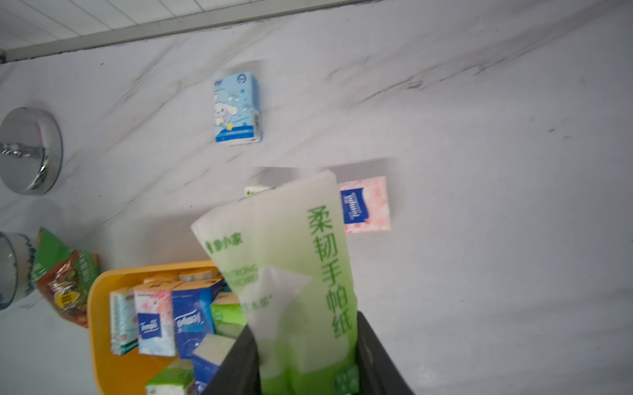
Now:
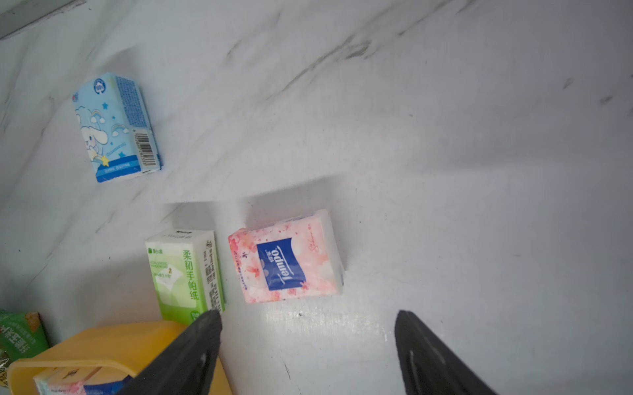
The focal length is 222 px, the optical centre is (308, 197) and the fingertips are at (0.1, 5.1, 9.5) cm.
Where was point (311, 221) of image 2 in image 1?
[378, 178]
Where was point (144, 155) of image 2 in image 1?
[256, 128]
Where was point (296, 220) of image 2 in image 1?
[366, 178]
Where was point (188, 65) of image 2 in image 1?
[299, 76]
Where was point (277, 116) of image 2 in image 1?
[356, 116]
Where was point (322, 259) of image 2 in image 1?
[383, 203]
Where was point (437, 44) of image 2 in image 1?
[462, 89]
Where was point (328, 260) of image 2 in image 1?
[386, 204]
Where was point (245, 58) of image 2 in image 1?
[340, 78]
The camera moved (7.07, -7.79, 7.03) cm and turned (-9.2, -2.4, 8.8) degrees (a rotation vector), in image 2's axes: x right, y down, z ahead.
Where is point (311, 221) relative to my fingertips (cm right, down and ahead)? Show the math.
In image 1: (378, 178)
Lens distortion: small
With the camera's turn undone = (378, 178) rotated by (9.2, 2.4, -8.8) degrees = (384, 129)
Shift in y = 129 - 221 = -92 px
Pixels from centre = 129 - 197 = -68 px
Depth = (focal length * move down - pixels from centre * move ahead) / shift = (222 * (-7.79) - (-68) * 7.03) / (-92) = (-1729.38 - (-478.04)) / (-92) = -1251.34 / (-92) = 13.6 cm
Right of the camera = (x - centre x) * depth / focal length = (311 - 308) * 13.6 / 222 = 0.2 cm
Down from the camera = (y - centre y) * depth / focal length = (221 - 197) * 13.6 / 222 = 1.5 cm
Offset = (right, down, depth) - fingertips = (0.2, 1.5, 13.6) - (0.1, 5.1, 9.5) = (0.1, -3.6, 4.1) cm
Between the fingers? no
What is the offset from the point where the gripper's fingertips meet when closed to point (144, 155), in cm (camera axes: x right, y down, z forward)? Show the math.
In image 1: (256, 128)
Lens distortion: small
With the camera's turn undone = (256, 128) rotated by (9.2, 2.4, -8.8) degrees = (250, 96)
Shift in x = 250 - 144 = 106 px
Pixels from centre = 250 - 308 = -58 px
Depth = (focal length * move right - pixels from centre * move ahead) / shift = (222 * 7.07 - (-58) * 7.03) / 106 = (1569.54 - (-407.74)) / 106 = 1977.28 / 106 = 18.7 cm
Right of the camera ≈ -13.8 cm
Down from the camera ≈ -3.3 cm
Offset = (right, down, depth) - fingertips = (-13.8, -3.3, 18.7) - (0.1, 5.1, 9.5) = (-13.9, -8.4, 9.2) cm
Between the fingers? no
